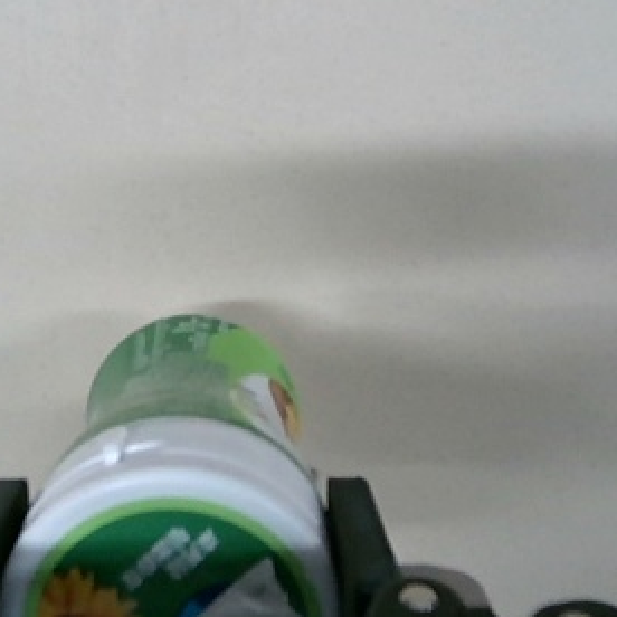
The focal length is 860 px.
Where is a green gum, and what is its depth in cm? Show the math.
Pixel: (171, 575)
Edges: (23, 532), (325, 532)
Size in pixels = 325 - 23 = 302 px
Actual size ≈ 4.6 cm
Distance from the camera = focal length * actual size / size in pixels = 860 * 4.6 / 302 = 13.1 cm
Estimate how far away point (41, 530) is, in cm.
13.0
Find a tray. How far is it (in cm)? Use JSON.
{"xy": [584, 77], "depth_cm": 22.8}
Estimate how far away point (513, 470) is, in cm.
25.0
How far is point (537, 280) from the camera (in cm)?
23.9
